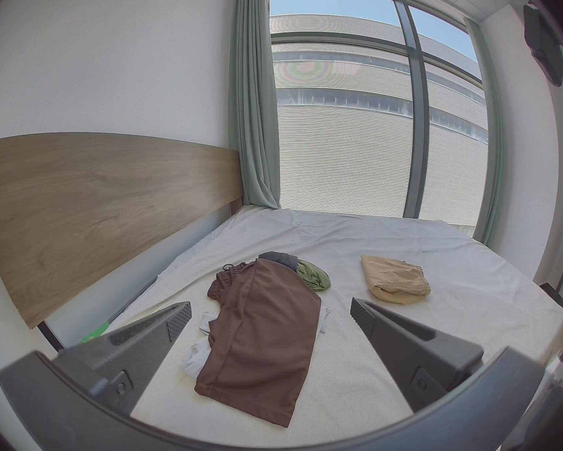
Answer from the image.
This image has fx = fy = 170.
Prompt: Point [139, 180] or point [261, 364]: which one is farther away from the camera?
Response: Point [139, 180]

Prompt: is the camera less than 2.9 meters away from point [241, 125]
(yes/no)
Response: Yes

Prompt: How far back from point [387, 244] is point [277, 144] along the optical axis?
Response: Approx. 0.424 meters

